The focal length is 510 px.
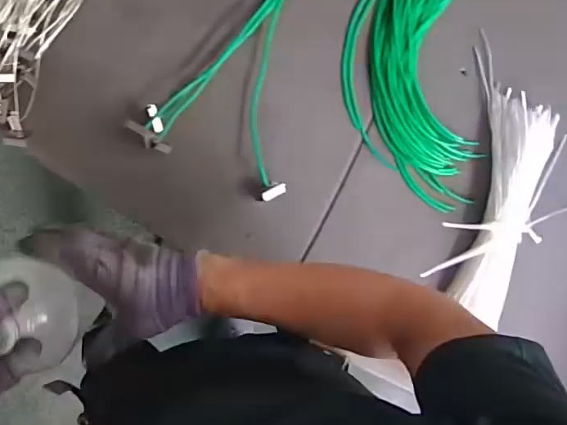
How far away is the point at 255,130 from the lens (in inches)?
25.75

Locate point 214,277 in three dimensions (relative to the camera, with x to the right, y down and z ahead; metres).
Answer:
(-0.059, 0.057, 0.440)

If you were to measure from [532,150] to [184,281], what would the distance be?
1.858 feet

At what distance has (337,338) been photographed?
42.5 centimetres

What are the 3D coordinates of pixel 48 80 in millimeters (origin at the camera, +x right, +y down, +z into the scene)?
(-331, -184, 642)

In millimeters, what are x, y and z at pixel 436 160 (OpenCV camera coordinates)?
(225, -66, 712)

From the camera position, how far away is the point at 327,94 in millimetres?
700

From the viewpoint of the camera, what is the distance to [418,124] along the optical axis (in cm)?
70.8

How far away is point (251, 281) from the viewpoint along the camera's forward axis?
1.424ft

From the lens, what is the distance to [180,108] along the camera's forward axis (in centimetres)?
62.0

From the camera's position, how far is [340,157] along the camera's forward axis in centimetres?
68.8

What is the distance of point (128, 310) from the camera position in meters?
0.411

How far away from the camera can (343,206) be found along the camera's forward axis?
2.287 ft

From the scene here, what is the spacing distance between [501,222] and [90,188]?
0.597 meters
